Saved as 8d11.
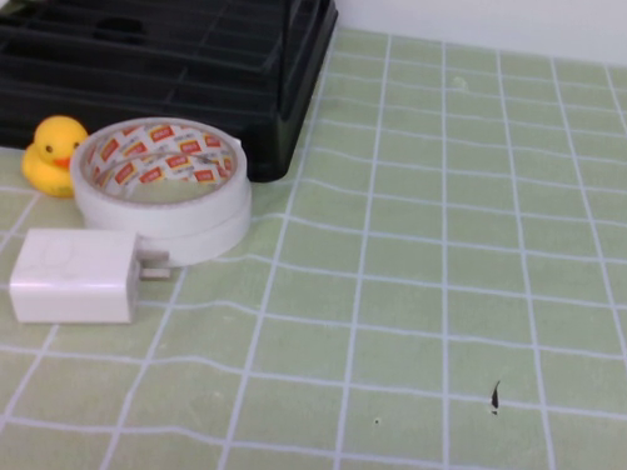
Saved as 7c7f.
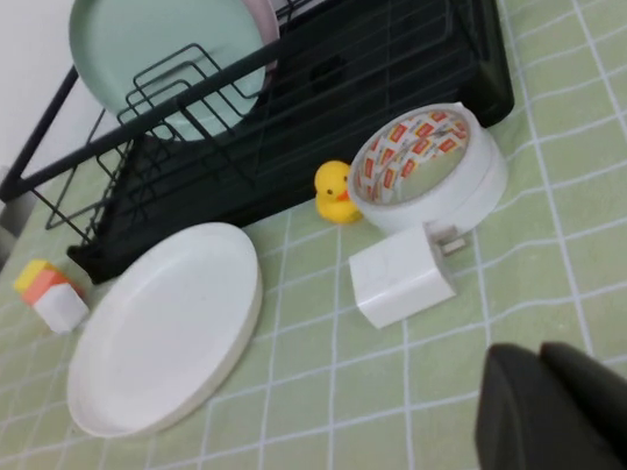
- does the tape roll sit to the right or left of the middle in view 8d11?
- Left
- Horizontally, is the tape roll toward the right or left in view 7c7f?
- Right
